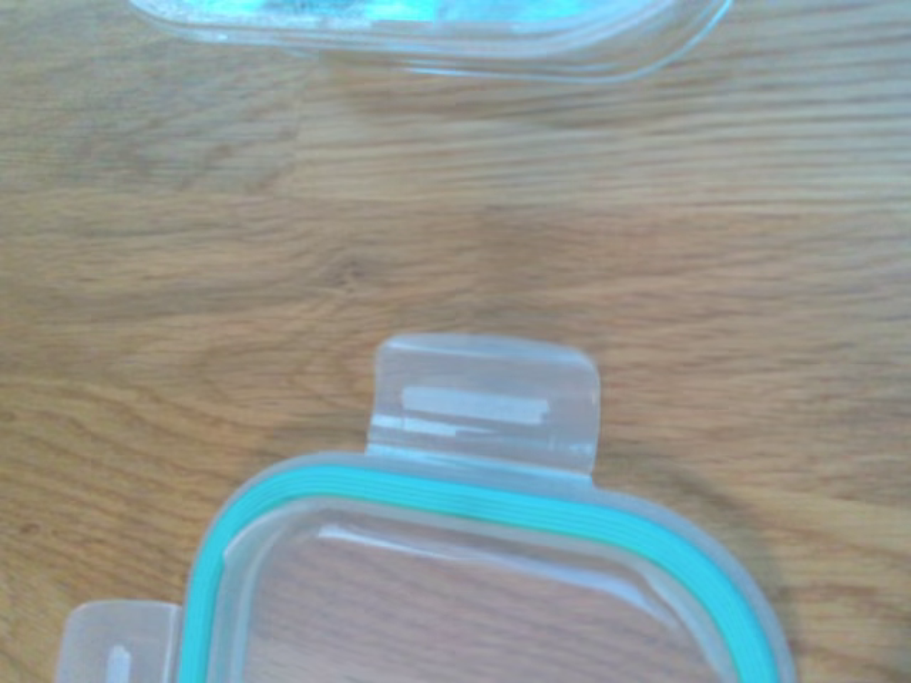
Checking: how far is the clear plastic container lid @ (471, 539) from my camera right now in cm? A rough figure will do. It's 17 cm away.
